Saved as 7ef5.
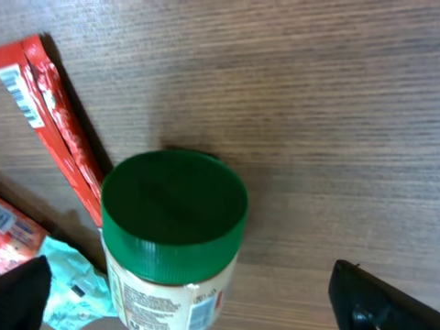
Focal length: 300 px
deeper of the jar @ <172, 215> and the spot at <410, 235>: the spot at <410, 235>
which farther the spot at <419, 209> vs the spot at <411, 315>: the spot at <419, 209>
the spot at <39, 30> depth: 0.135 m
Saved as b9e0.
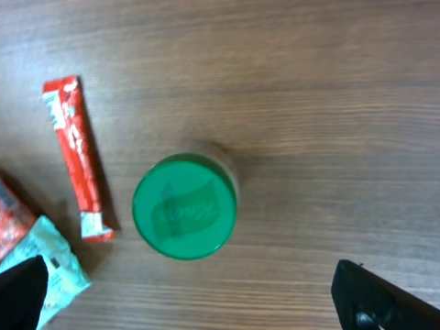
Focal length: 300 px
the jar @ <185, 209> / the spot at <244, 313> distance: 0.170 m
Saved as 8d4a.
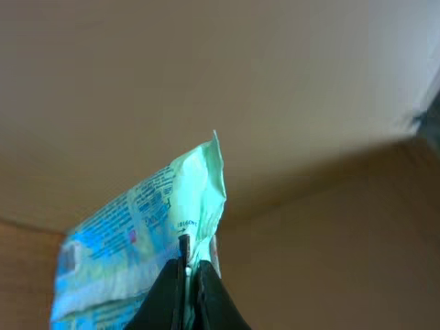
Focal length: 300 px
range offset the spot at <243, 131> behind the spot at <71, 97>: 0.170 m
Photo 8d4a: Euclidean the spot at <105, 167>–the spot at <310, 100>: 0.314 m
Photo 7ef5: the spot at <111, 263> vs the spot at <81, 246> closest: the spot at <111, 263>
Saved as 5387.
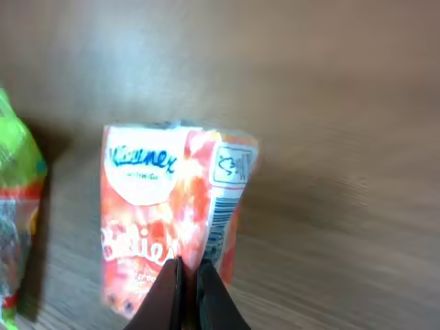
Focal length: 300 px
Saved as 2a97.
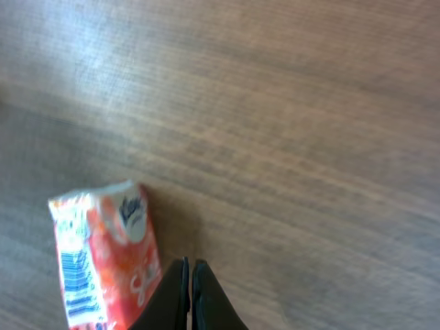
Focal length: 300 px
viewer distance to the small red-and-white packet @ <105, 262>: 0.104 m
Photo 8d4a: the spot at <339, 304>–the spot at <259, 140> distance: 0.486 m
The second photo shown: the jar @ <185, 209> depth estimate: 0.174 m
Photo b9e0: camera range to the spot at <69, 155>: 0.256 m
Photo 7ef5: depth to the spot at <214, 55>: 0.132 m
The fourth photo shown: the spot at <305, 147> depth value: 0.155 m
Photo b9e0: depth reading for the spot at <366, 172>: 0.252 m
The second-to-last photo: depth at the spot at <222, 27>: 0.169 m
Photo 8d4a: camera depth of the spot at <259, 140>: 0.500 m
